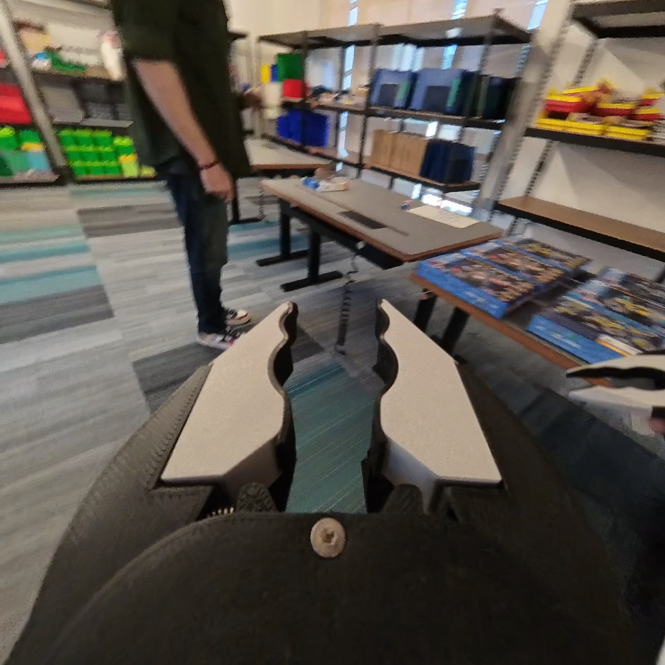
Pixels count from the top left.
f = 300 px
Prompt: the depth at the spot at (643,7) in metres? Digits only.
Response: 1.59

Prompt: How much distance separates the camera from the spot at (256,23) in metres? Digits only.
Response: 4.53

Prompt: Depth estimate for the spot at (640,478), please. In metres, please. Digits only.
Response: 1.30

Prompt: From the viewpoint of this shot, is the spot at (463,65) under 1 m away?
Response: No

